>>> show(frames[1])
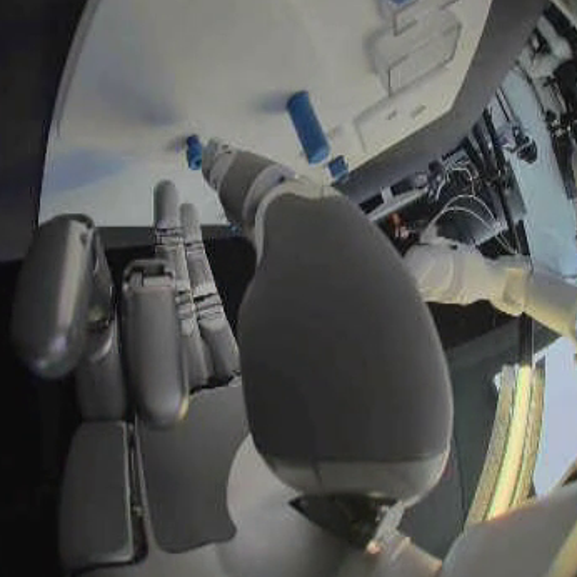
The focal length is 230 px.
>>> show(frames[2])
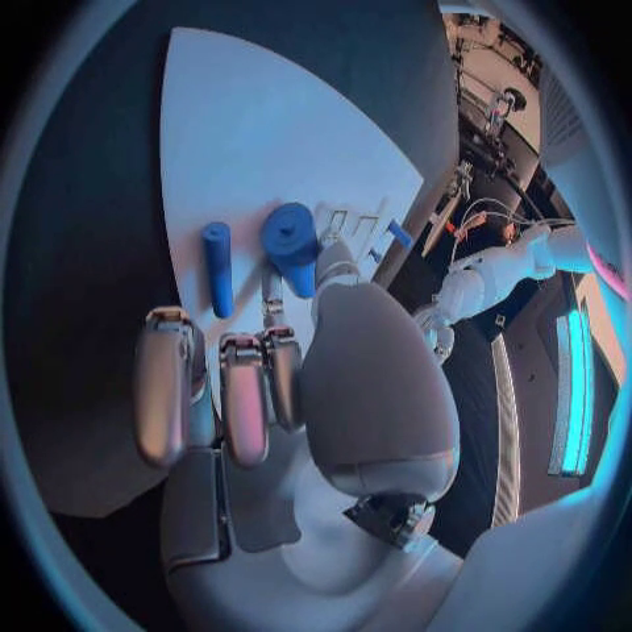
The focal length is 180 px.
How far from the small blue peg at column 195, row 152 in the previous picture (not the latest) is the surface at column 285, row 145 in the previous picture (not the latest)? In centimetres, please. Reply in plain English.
Approximately 10.8 centimetres.
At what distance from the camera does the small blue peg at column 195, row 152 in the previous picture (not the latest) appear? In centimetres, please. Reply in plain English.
That's 11.9 centimetres.
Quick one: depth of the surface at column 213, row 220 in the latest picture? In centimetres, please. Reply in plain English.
Looks like 8.2 centimetres.
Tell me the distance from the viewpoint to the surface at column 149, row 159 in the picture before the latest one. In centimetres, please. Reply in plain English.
Approximately 12.4 centimetres.
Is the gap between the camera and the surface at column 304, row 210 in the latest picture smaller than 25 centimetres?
yes
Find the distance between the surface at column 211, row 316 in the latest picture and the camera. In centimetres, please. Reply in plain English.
Around 11.9 centimetres.
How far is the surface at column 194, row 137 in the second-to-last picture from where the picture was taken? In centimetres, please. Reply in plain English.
It's about 12.4 centimetres away.
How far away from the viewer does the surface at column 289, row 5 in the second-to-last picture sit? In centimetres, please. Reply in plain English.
Estimated at 7.4 centimetres.
